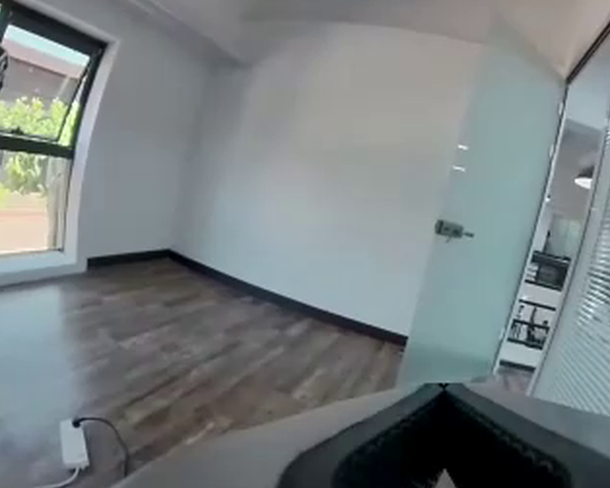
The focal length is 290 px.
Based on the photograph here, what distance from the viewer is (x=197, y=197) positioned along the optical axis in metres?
3.04

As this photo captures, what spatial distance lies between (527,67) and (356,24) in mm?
1502

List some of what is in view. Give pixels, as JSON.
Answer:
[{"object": "window", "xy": [14, 144]}, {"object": "frosted pale-green glass door", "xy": [480, 203]}]

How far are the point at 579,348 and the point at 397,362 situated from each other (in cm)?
137.4

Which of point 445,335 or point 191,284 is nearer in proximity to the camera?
point 445,335

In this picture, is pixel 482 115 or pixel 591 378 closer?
pixel 591 378

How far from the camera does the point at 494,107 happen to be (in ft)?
4.09

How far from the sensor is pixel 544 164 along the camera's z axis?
145.7cm

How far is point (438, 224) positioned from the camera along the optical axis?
1.33 meters

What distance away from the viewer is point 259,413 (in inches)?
53.42

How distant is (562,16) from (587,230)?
2.20m

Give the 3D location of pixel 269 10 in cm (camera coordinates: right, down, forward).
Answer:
(-54.4, -225.1, 263.3)

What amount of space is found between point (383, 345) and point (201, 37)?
282.2 centimetres

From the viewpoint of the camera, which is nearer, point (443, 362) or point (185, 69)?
point (443, 362)

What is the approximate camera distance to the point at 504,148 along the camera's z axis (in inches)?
52.26

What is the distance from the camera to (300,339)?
2.13 metres

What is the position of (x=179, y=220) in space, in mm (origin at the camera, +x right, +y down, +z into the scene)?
(-1283, -227, 3188)

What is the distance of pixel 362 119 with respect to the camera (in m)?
2.18
